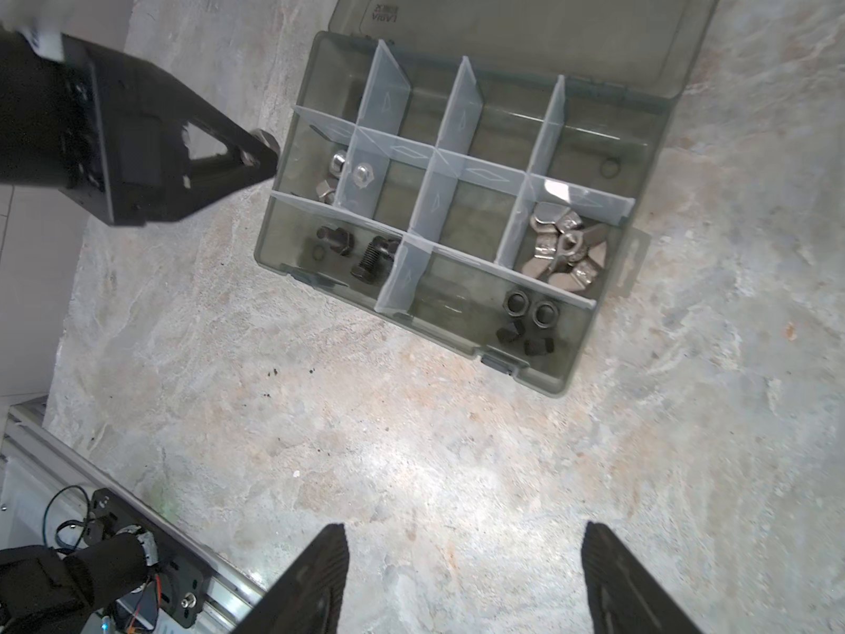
A puck slides from the lid near (630, 43) horizontally toward the left border of the image. Will it go over the image's central vertical line? Answer: yes
Loading items starting from the right side of the image, is the lid near (630, 43) loaded after or before the silver nut near (362, 175)? Answer: before
Are both of these false from the camera's view: 'the silver nut near (362, 175) is right of the gripper' and 'the gripper is left of the silver nut near (362, 175)'? Answer: yes
